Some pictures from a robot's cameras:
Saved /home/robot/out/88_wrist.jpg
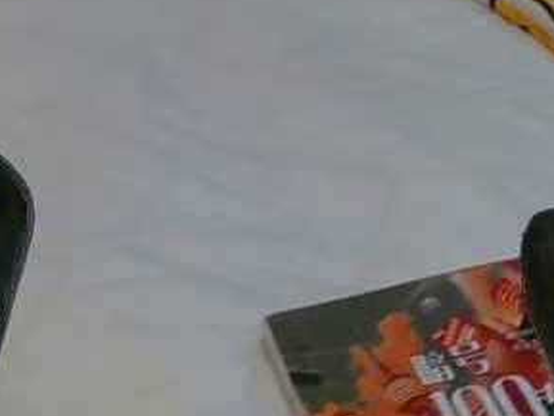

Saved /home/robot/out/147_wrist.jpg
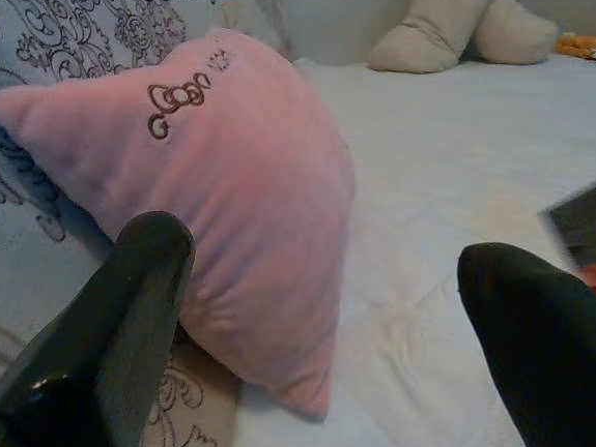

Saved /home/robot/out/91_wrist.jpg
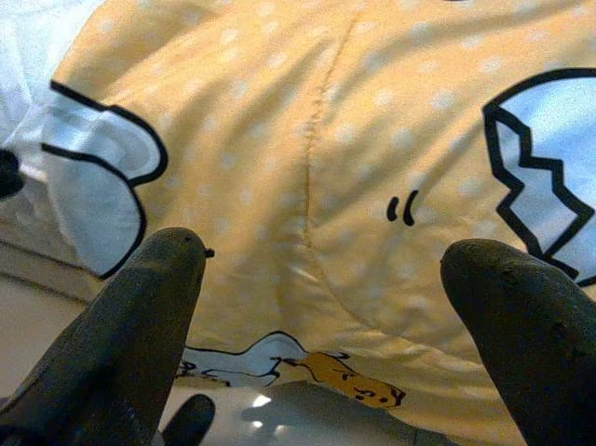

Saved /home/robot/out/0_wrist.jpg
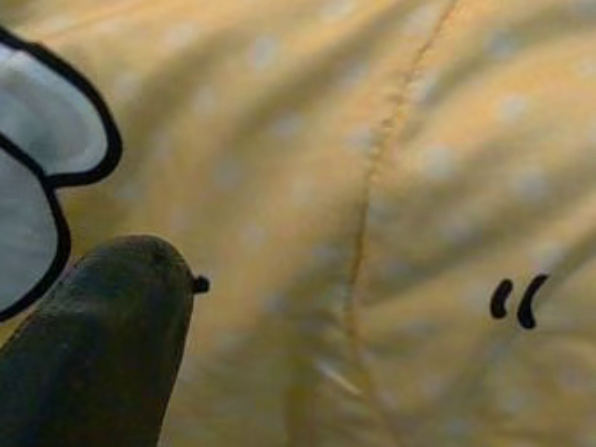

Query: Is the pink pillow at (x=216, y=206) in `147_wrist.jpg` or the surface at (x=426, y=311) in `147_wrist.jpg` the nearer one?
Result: The pink pillow at (x=216, y=206) in `147_wrist.jpg`
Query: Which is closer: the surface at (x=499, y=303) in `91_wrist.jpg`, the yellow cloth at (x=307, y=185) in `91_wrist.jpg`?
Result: The surface at (x=499, y=303) in `91_wrist.jpg`
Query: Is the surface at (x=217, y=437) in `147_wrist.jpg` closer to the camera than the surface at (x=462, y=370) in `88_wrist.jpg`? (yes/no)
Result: Yes
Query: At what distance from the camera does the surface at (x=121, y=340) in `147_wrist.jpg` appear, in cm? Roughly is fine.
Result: 6 centimetres
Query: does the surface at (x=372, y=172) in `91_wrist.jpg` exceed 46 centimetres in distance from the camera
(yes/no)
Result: No
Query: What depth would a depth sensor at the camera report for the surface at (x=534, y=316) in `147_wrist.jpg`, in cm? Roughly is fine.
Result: 8 centimetres
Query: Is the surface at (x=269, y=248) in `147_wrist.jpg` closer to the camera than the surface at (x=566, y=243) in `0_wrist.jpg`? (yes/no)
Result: No
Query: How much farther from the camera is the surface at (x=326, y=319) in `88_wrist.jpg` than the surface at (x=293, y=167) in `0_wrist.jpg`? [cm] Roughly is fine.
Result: 12 centimetres
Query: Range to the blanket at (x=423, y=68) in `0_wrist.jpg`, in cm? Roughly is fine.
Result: 24 centimetres
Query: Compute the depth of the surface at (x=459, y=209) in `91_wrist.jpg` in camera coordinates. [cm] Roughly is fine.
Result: 21 centimetres
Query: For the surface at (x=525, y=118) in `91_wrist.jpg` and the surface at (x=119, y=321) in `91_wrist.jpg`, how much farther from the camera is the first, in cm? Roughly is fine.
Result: 13 centimetres
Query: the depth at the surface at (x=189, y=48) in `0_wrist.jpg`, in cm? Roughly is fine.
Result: 27 centimetres
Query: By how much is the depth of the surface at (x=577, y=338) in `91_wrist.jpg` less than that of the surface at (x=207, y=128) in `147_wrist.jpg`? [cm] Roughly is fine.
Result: 19 centimetres
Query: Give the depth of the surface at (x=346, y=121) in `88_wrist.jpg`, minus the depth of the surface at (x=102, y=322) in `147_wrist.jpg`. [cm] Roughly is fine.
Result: 43 centimetres
